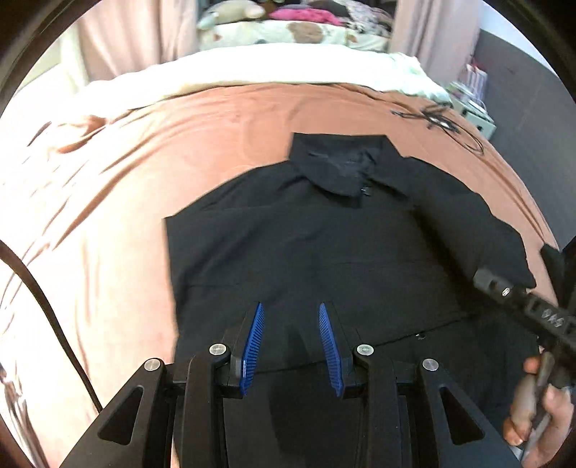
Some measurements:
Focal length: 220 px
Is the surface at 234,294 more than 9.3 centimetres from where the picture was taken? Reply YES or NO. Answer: YES
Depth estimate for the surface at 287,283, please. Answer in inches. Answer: Close to 7.7 inches.
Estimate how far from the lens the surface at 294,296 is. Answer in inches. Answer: Close to 7.5 inches.
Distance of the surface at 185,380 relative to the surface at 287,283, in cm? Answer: They're about 13.9 centimetres apart.
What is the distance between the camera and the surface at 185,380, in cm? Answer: The camera is 6.2 centimetres from the surface at 185,380.
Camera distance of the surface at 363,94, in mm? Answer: I'd estimate 497 millimetres.
